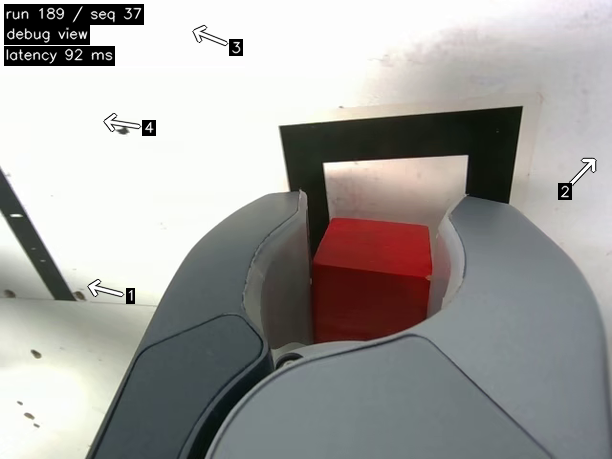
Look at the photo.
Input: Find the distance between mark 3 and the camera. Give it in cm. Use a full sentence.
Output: The z-distance from the camera to mark 3 is 15.2 centimetres.
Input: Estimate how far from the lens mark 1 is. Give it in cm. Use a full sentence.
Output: The distance from the camera to mark 1 comes out to 25.0 centimetres.
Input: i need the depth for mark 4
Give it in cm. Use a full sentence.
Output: The distance from the camera to mark 4 comes out to 18.3 centimetres.
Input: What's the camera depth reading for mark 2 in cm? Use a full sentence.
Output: Mark 2 sits 14.5 centimetres from the camera.
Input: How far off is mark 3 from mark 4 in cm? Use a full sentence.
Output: The straight-line distance between mark 4 and mark 3 is 6.7 centimetres.
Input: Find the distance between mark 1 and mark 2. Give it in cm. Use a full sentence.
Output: Measured point to point, mark 1 and mark 2 are 28.5 centimetres apart.
